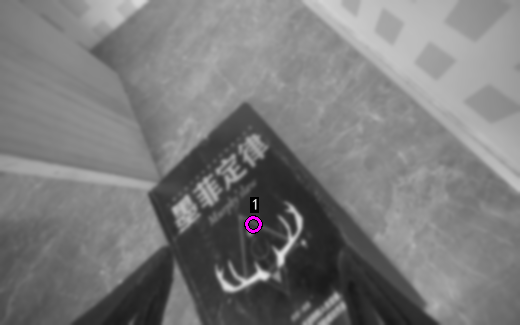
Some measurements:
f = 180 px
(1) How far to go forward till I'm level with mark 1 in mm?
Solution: about 58 mm
